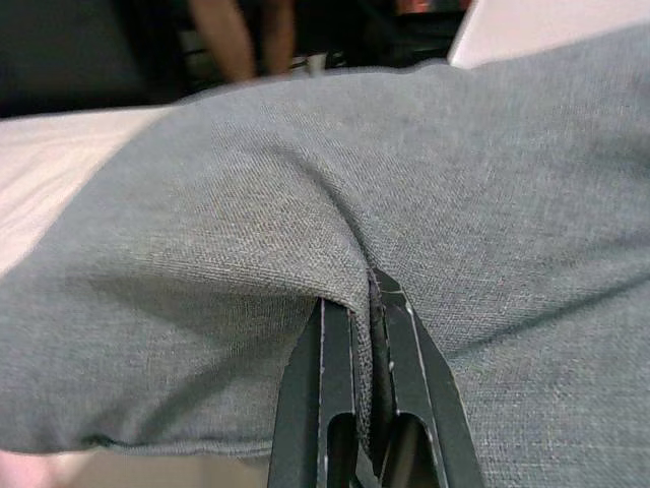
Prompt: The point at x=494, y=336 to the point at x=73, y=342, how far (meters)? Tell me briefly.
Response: Measured point to point, the point at x=494, y=336 and the point at x=73, y=342 are 0.117 meters apart.

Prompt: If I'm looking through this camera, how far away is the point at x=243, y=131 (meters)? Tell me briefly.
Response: The camera sees the point at x=243, y=131 at a depth of 0.133 meters.

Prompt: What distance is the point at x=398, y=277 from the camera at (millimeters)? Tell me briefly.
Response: The camera is separated from the point at x=398, y=277 by 107 millimeters.

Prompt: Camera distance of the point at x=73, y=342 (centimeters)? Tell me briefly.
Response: From the viewpoint of this photo, the point at x=73, y=342 is 12.0 centimeters away.

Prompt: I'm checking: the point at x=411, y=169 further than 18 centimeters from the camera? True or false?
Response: False

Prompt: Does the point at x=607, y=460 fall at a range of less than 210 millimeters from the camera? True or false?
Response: True

